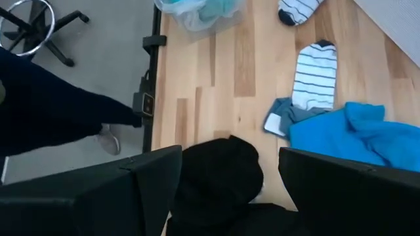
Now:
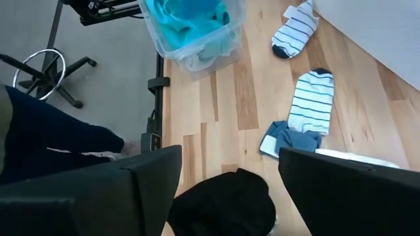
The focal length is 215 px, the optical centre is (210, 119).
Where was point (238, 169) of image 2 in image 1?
[230, 136]
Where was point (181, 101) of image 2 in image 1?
[177, 63]
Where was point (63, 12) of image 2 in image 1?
out of view
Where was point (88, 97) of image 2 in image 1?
[79, 55]
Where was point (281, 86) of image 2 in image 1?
[282, 55]
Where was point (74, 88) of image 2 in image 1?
[64, 45]
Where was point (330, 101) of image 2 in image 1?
[333, 75]
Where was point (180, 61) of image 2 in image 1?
[179, 18]
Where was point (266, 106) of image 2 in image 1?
[265, 74]
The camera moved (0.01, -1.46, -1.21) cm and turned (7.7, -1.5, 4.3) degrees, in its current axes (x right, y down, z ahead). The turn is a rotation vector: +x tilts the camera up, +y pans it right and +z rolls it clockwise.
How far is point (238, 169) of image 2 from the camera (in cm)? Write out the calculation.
In image 1: (230, 136)
Lens distortion: small
Corrected for the turn = (230, 136) rotated by (-7.7, 1.5, -4.3) degrees = (238, 164)
Disparity in y = 164 - 169 = -5 px, too small to triangulate
Estimated depth ≈ 45.3 cm
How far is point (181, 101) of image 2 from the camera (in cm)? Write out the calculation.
In image 1: (177, 63)
Lens distortion: small
Corrected for the turn = (177, 63) rotated by (-7.7, 1.5, -4.3) degrees = (181, 95)
Disparity in y = 95 - 101 = -6 px, too small to triangulate
Estimated depth ≈ 53.9 cm
